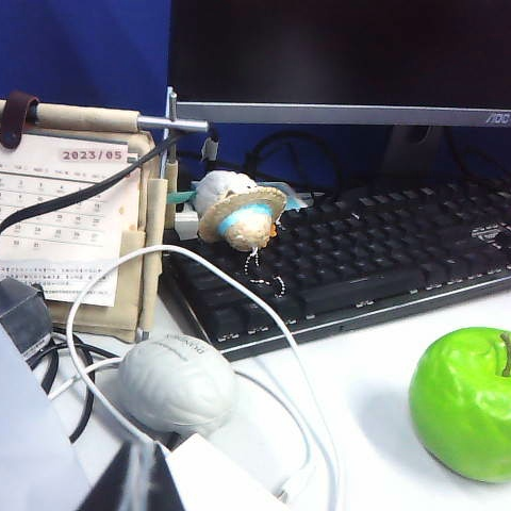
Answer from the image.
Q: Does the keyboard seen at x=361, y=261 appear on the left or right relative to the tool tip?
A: right
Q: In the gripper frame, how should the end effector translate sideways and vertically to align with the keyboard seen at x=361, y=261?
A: 15.0 cm to the right / 12.0 cm down
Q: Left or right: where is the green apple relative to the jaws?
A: right
